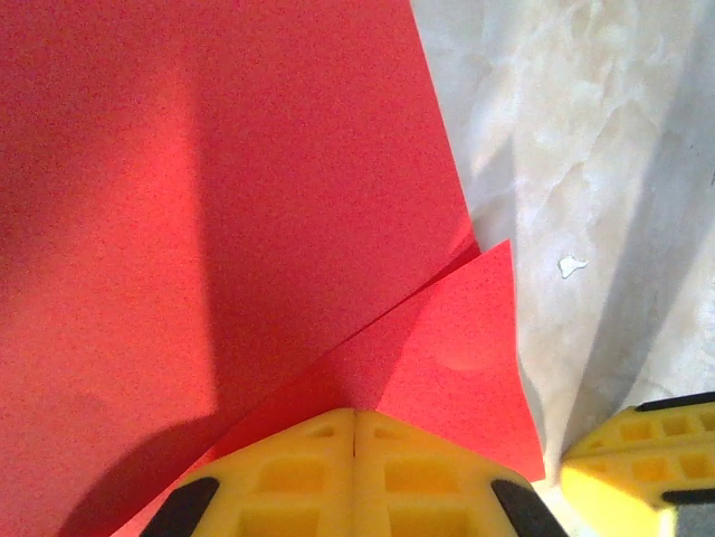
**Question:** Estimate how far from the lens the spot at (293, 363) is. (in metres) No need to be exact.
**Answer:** ~0.08 m.

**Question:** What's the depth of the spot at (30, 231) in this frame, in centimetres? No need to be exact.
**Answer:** ~6 cm.

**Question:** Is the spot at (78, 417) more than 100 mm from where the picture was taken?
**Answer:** No.

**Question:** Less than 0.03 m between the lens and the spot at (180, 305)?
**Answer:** No.

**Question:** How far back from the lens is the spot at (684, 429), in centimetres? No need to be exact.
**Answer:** ~15 cm.

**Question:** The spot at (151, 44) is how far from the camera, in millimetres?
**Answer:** ~59 mm.

